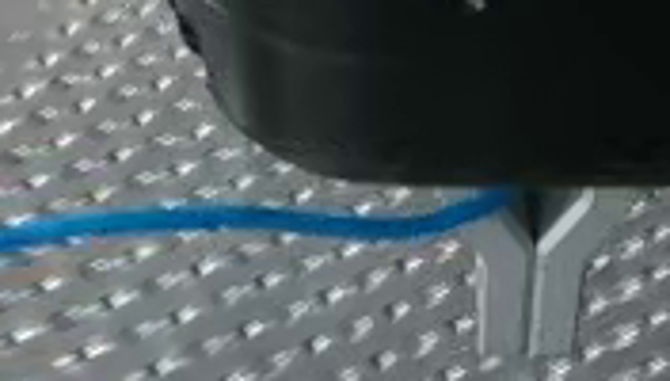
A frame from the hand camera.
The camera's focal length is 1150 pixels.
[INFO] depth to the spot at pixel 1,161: 383 millimetres
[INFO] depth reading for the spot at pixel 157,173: 385 millimetres
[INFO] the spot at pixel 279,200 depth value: 381 millimetres
